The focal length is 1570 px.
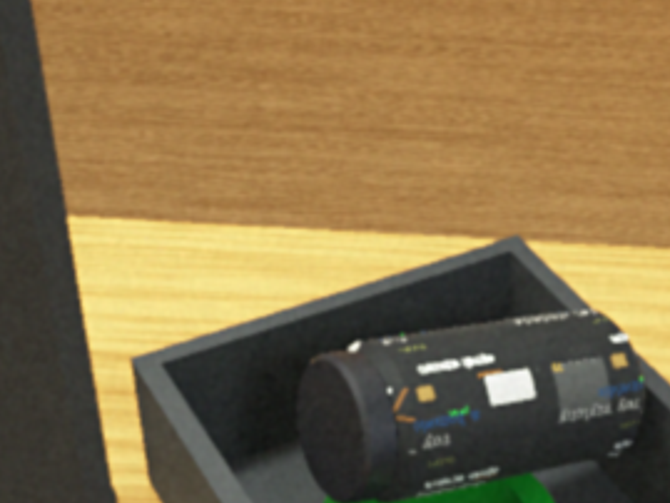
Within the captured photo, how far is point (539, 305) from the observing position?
74.9 cm

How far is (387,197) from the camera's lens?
263.8 cm

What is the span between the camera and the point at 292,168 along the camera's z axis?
272.2cm

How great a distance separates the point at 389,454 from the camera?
598 mm
